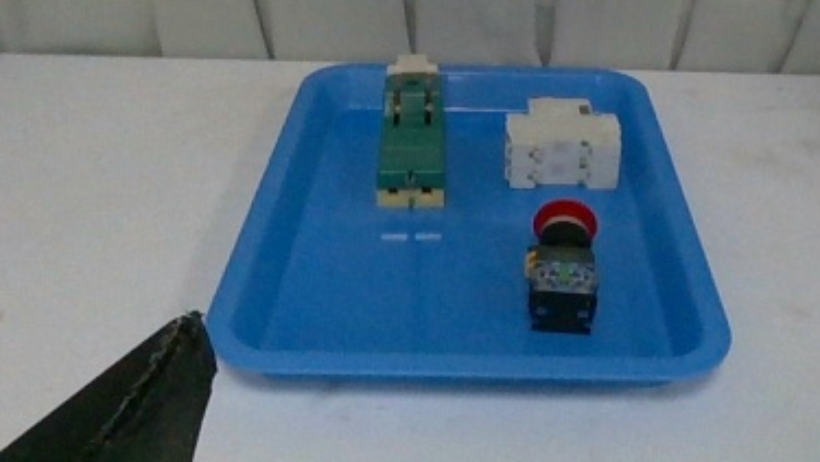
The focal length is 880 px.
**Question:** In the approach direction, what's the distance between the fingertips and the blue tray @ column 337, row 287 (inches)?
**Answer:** approximately 12.6 in

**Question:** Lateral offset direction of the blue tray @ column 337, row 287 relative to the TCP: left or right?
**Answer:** left

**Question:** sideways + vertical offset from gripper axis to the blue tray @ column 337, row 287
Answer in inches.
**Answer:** left: 3.4 in; down: 10.1 in

